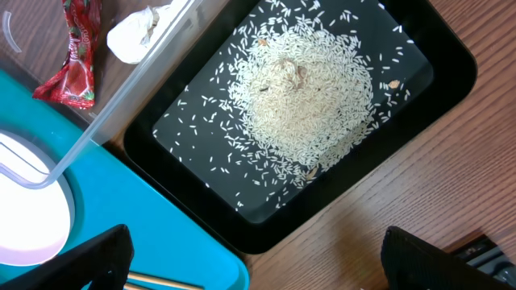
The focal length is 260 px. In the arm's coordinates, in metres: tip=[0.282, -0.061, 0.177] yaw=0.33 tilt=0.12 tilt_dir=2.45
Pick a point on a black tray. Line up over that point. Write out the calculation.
Black tray: pixel (439, 81)
Where the gripper would land: (267, 120)
Gap right in the image ≈ 0.158 m
Gap up in the image ≈ 0.042 m
Image right, in the arm's axes = (cos(yaw), sin(yaw)) = (cos(0.33), sin(0.33)) = (0.946, 0.324)
Image up, in the arm's axes = (-sin(yaw), cos(yaw)) = (-0.324, 0.946)
Move = gap right × image right + gap up × image up = 0.158 × (0.946, 0.324) + 0.042 × (-0.324, 0.946) = (0.136, 0.091) m
Goal = tip + move = (0.282, -0.061) + (0.136, 0.091) = (0.418, 0.030) m
Distance to move = √(0.136² + 0.091²) = 0.164 m
Already lined up (within 0.02 m)? 0.164 ≥ 0.02, so no
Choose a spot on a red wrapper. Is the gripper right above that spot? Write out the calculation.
Red wrapper: pixel (67, 89)
Where the gripper would land: (267, 120)
Gap right in the image ≈ -0.206 m
Gap up in the image ≈ 0.029 m
Image right, in the arm's axes = (cos(yaw), sin(yaw)) = (cos(0.33), sin(0.33)) = (0.946, 0.324)
Image up, in the arm's axes = (-sin(yaw), cos(yaw)) = (-0.324, 0.946)
Move = gap right × image right + gap up × image up = -0.206 × (0.946, 0.324) + 0.029 × (-0.324, 0.946) = (-0.204, -0.039) m
Goal = tip + move = (0.282, -0.061) + (-0.204, -0.039) = (0.078, -0.100) m
Distance to move = √((-0.204)² + (-0.039)²) = 0.208 m
Lined up (within 0.02 m)? 0.208 ≥ 0.02, so no
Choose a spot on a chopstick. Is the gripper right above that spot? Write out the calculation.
Chopstick: pixel (135, 276)
Where the gripper would land: (267, 120)
Gap right in the image ≈ -0.173 m
Gap up in the image ≈ -0.218 m
Image right, in the arm's axes = (cos(yaw), sin(yaw)) = (cos(0.33), sin(0.33)) = (0.946, 0.324)
Image up, in the arm's axes = (-sin(yaw), cos(yaw)) = (-0.324, 0.946)
Move = gap right × image right + gap up × image up = -0.173 × (0.946, 0.324) + (-0.218) × (-0.324, 0.946) = (-0.093, -0.262) m
Goal = tip + move = (0.282, -0.061) + (-0.093, -0.262) = (0.189, -0.323) m
Distance to move = √((-0.093)² + (-0.262)²) = 0.278 m
Lined up (within 0.02 m)? 0.278 ≥ 0.02, so no
